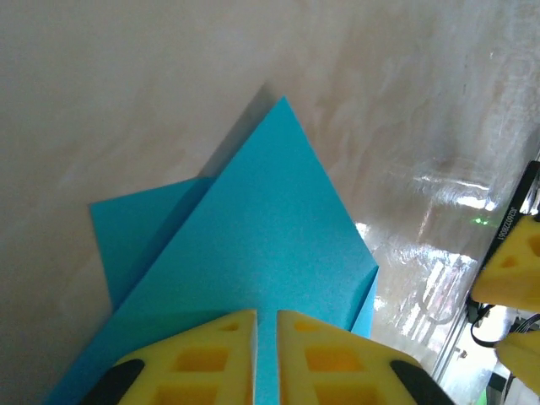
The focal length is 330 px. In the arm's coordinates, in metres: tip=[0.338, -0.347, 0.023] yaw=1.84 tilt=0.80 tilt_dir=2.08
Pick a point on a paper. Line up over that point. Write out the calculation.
Paper: pixel (270, 228)
Where the gripper would land: (258, 320)
Gap right in the picture ~ 0.004 m
Gap up in the picture ~ 0.028 m
Picture right, in the arm's axes = (cos(yaw), sin(yaw)) = (cos(1.84), sin(1.84)) = (-0.266, 0.964)
Picture up, in the arm's axes = (-sin(yaw), cos(yaw)) = (-0.964, -0.266)
Move = gap right * picture right + gap up * picture up = 0.004 * (-0.266, 0.964) + 0.028 * (-0.964, -0.266) = (-0.028, -0.004) m
Target = tip + move = (0.338, -0.347) + (-0.028, -0.004) = (0.310, -0.351) m
Length of the move = sqrt((-0.028)**2 + (-0.004)**2) = 0.028 m
Already lined up (within 0.02 m)? 0.028 >= 0.02, so no
